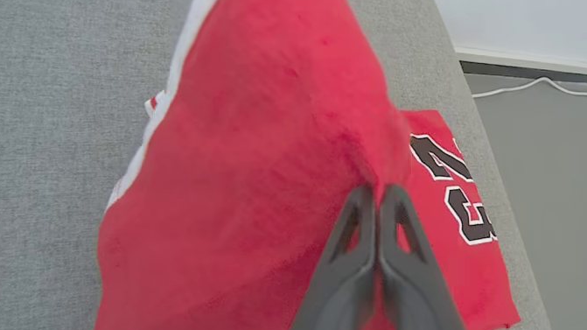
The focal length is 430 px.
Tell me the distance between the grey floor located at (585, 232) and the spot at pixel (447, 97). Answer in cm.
50.3 centimetres
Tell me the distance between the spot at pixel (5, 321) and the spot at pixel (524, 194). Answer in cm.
69.1 centimetres
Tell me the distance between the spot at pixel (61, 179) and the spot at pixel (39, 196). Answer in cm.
1.2 centimetres
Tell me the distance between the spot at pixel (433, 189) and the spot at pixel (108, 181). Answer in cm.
18.2 centimetres
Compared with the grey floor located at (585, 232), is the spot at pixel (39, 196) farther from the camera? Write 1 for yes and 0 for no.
0
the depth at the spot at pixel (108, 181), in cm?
24.9 centimetres
